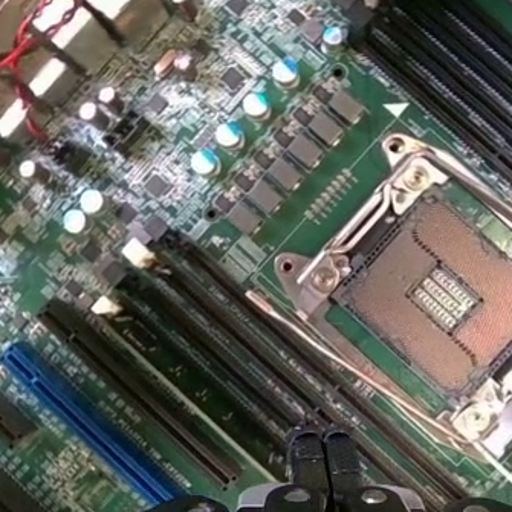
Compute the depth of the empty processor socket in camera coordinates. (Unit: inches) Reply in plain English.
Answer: It's roughly 8.1 inches from the lens.
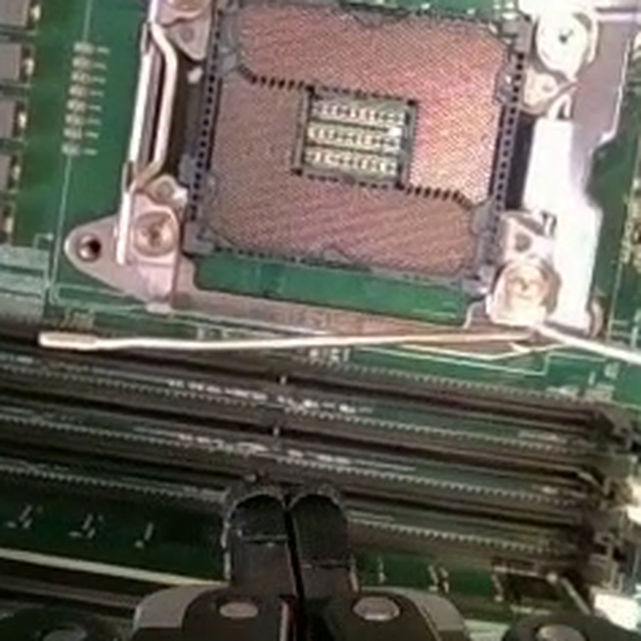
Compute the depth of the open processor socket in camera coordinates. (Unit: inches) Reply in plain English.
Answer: It's roughly 7.9 inches from the lens.
